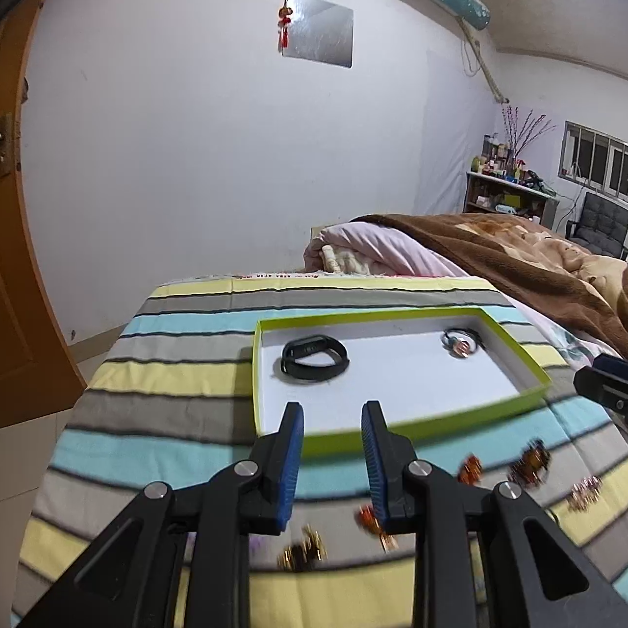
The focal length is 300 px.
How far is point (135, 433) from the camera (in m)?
0.209
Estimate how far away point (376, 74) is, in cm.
115.6
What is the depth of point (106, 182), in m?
0.793
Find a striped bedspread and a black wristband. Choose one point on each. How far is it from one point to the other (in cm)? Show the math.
Striped bedspread: at (164, 410), depth: about 23.5 cm
Black wristband: at (298, 348), depth: about 30.2 cm
Offset in the image plane: about 12.9 cm
Depth offset = 30.2 - 23.5 = 6.7 cm
Distance = sqrt(offset in the image plane^2 + depth offset^2) = sqrt(12.9^2 + 6.7^2) = 14.5 cm
